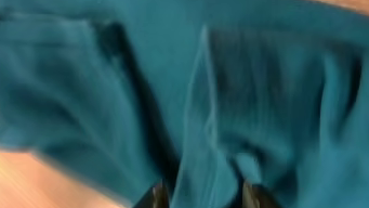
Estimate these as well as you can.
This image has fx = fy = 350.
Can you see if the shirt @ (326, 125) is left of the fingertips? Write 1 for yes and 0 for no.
0
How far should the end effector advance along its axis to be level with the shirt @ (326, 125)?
That'd be 0.074 m.
